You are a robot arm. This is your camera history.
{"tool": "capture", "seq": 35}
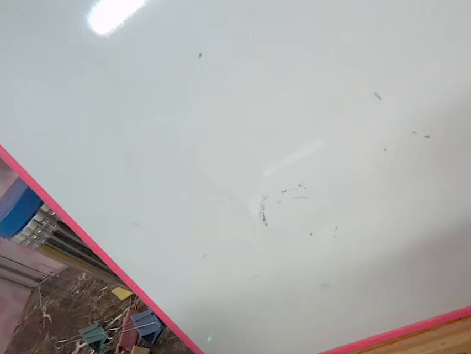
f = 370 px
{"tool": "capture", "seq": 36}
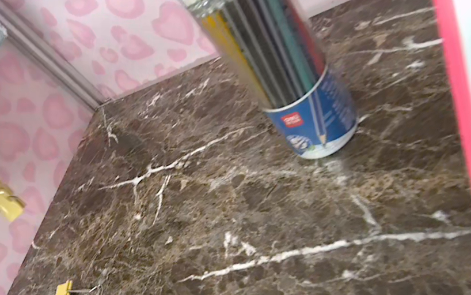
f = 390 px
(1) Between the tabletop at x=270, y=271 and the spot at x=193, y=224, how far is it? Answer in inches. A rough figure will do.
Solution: 5
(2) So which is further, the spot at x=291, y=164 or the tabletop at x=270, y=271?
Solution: spot at x=291, y=164
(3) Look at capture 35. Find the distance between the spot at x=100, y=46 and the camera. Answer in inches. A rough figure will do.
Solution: 8
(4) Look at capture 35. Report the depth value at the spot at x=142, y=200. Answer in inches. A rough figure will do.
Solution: 10
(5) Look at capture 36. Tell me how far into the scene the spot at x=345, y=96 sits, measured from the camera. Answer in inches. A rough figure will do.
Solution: 15
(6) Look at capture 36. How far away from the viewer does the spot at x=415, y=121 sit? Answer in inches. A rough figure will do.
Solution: 14
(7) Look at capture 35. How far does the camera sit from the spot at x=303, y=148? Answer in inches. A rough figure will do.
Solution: 7
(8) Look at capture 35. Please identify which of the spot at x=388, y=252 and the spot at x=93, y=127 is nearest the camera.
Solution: spot at x=388, y=252
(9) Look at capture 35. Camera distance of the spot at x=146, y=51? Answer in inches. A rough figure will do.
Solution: 8
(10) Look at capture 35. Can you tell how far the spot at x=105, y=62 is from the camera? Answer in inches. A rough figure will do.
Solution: 8
